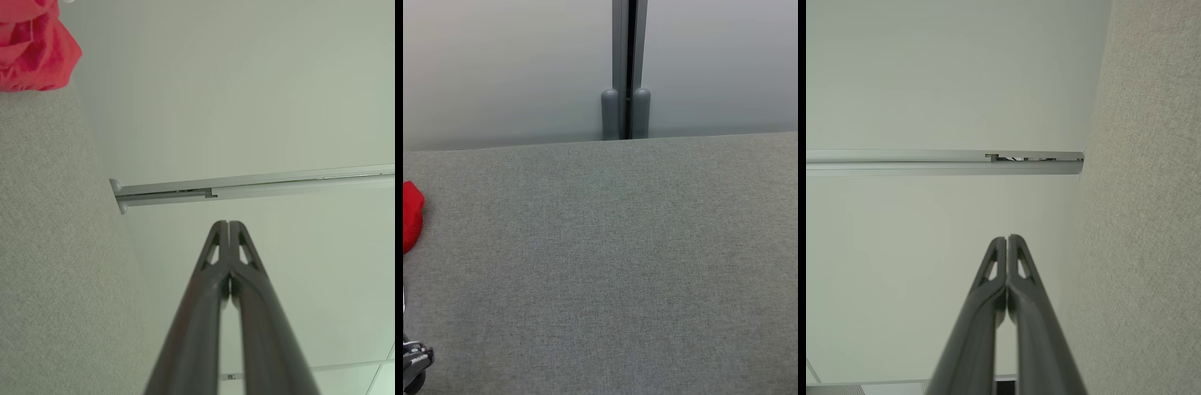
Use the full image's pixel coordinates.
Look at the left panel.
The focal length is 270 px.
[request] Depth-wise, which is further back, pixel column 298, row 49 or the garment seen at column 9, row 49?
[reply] Pixel column 298, row 49 is farther.
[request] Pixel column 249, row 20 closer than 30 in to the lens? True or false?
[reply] True.
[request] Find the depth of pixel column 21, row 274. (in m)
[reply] Estimated at 0.209 m.
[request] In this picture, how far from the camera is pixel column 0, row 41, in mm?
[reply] About 173 mm from the camera.
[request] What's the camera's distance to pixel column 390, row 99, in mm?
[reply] Estimated at 614 mm.
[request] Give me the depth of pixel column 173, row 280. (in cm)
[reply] 94.8 cm from the camera.
